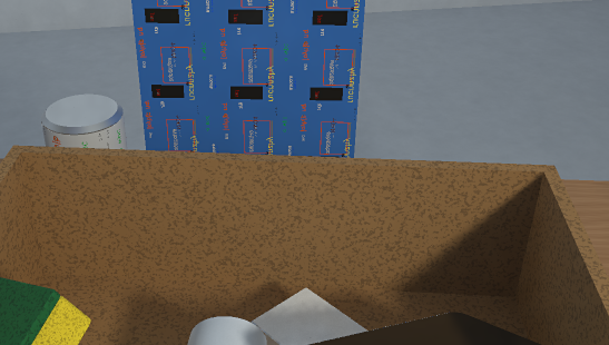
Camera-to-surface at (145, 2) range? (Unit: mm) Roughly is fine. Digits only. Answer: 584
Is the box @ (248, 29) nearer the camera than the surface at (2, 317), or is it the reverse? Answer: surface at (2, 317)
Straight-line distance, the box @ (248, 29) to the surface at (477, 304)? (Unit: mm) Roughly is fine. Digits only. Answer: 281
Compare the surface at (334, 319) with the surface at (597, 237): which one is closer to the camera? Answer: surface at (334, 319)
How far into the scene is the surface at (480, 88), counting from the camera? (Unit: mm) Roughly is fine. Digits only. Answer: 2874
